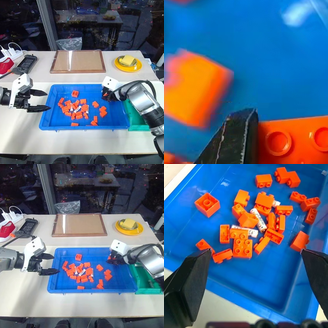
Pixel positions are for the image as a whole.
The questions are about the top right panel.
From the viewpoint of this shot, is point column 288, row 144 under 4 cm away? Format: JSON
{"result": false}
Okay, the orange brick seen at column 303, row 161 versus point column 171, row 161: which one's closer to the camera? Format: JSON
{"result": "orange brick seen at column 303, row 161"}
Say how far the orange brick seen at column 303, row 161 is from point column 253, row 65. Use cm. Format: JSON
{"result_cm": 6.5}
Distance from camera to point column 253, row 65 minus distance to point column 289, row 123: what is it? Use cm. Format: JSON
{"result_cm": 4.5}
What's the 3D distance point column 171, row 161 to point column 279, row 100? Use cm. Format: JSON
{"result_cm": 5.6}
